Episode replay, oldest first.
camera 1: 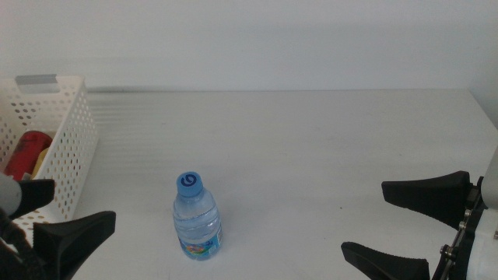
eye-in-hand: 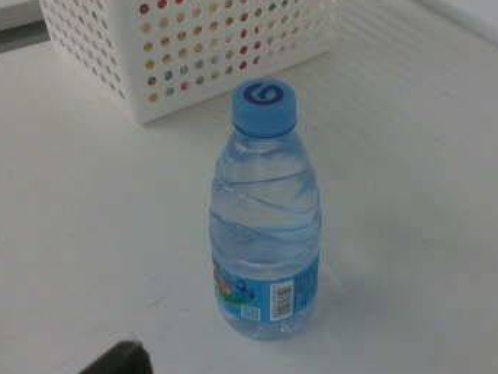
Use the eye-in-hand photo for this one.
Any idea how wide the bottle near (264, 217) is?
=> about 2.4 inches
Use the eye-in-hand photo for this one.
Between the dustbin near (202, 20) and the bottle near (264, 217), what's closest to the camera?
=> the bottle
